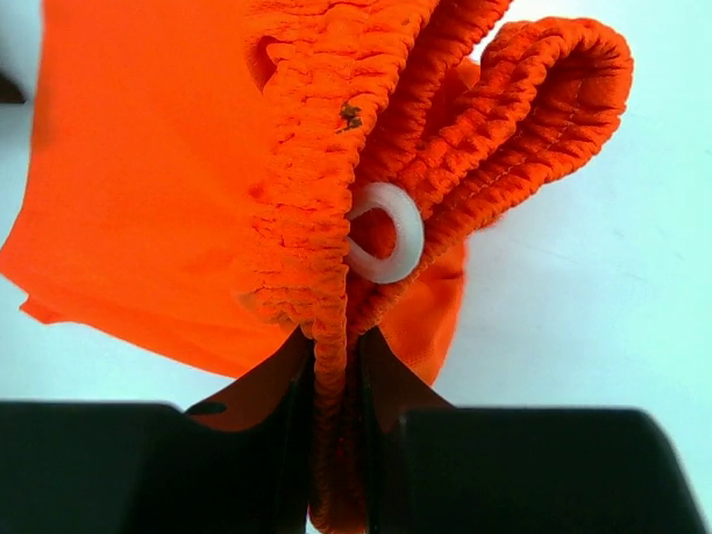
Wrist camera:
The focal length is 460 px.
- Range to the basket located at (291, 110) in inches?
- I don't see the basket anywhere in the frame.
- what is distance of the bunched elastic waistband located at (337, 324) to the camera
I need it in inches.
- 4.1 inches.
